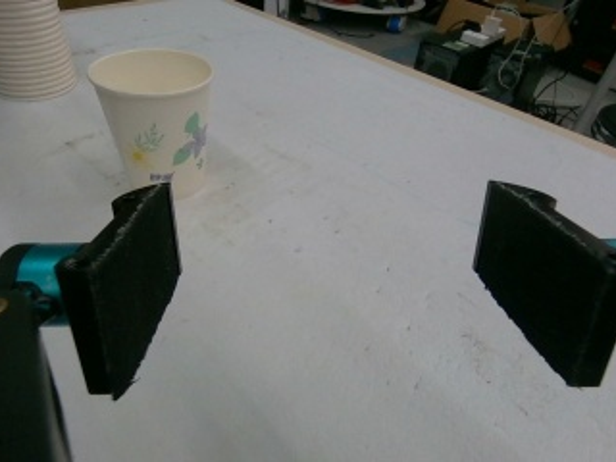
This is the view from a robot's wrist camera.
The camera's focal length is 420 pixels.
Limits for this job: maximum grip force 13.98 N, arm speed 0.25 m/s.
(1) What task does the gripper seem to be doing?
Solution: It seems to be getting ready to pick up or stack something on the table.
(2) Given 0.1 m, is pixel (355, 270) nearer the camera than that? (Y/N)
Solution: N.
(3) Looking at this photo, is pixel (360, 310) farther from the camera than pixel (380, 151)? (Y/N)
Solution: N.
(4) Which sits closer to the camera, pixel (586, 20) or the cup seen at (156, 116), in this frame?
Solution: The cup seen at (156, 116).
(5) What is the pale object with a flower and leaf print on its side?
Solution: A paper cup
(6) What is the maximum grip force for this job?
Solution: 13.98 N
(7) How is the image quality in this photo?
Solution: Slightly soft and grainy, with dull indoor light
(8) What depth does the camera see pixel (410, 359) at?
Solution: About 0.212 m.
